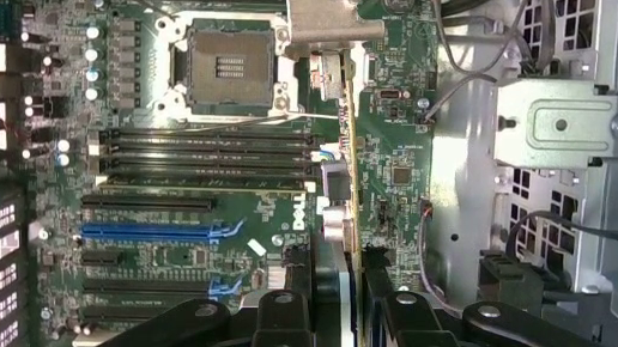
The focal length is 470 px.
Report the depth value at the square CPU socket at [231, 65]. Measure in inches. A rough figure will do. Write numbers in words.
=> thirteen inches
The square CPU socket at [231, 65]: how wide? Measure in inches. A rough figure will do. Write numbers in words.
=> two inches
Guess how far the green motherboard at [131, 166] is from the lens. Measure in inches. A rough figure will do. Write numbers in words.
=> thirteen inches
